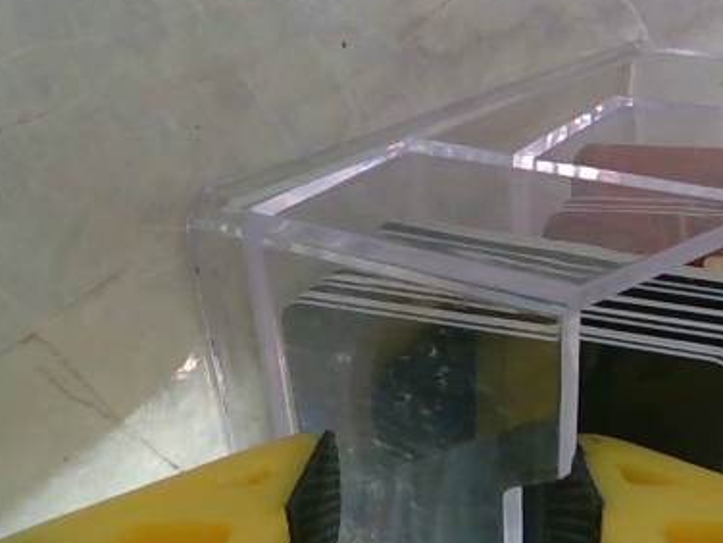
Is the case at pixel <468, 189> left or right of the gripper, and by how much (millimetres)?
Answer: 4 mm right
up or down, gripper frame, gripper line to the case at pixel <468, 189>, how far
(A) 26 mm up
(B) 26 mm down
Answer: (A) 26 mm up
if the hand moves 58 mm straight ahead, does it still fall short of the case at pixel <468, 189>
(A) Yes
(B) No
Answer: (B) No
